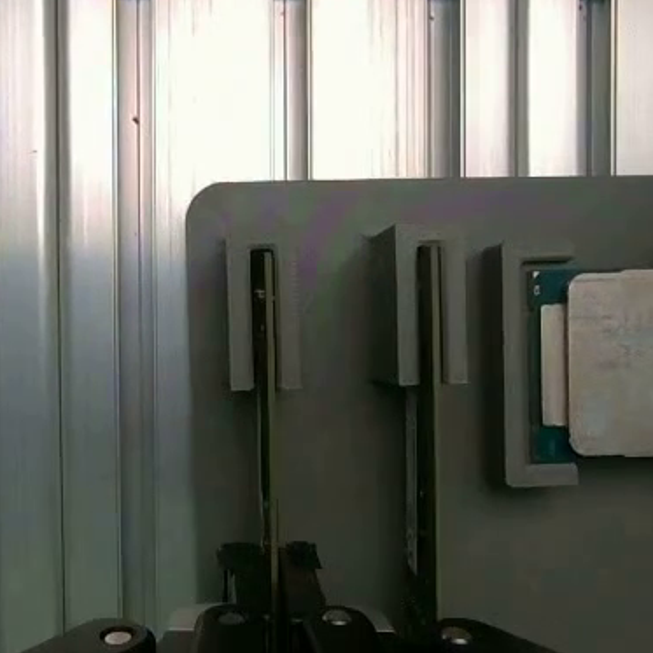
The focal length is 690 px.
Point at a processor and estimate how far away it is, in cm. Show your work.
Pixel: (648, 363)
Opposite edges: (637, 269), (643, 455)
Size in the image = √((643 − 637)² + (455 − 269)²) = 186 px
True size ≈ 4.2 cm
Distance = focal length × true size ÷ size in the image = 690 × 4.2 ÷ 186 = 15.6 cm
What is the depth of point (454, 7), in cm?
17.8
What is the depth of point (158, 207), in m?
0.17
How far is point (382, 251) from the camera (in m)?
0.16
